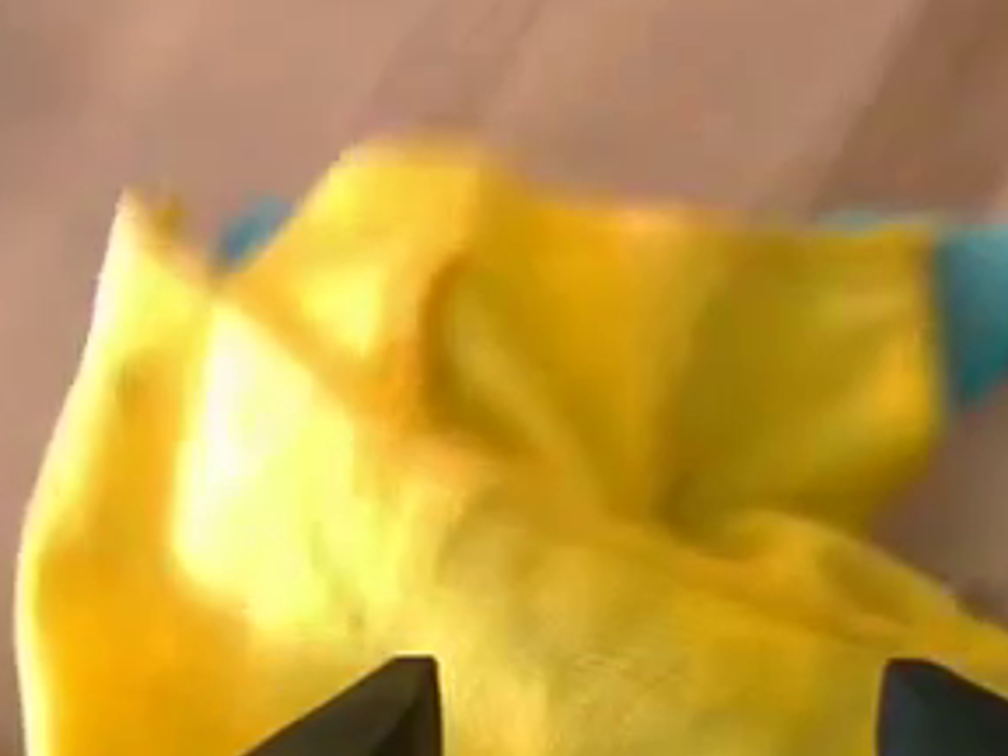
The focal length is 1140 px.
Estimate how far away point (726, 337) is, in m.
0.206
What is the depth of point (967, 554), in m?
0.250
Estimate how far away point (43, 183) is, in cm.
27.6
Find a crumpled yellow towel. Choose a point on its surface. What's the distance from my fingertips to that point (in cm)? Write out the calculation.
Where the fingertips would meet: pixel (676, 720), depth ≈ 11.0 cm
Crumpled yellow towel: pixel (491, 582), depth ≈ 17.5 cm
Ahead = object depth − fingertip depth = 17.5 − 11.0 = 6.5 cm
Right of the fingertips ≈ -2.2 cm
Down from the fingertips ≈ -1.0 cm
Total distance = √(ahead² + right² + down²) = √(6.5² + (-2.2)² + (-1.0)²) = 6.9 cm
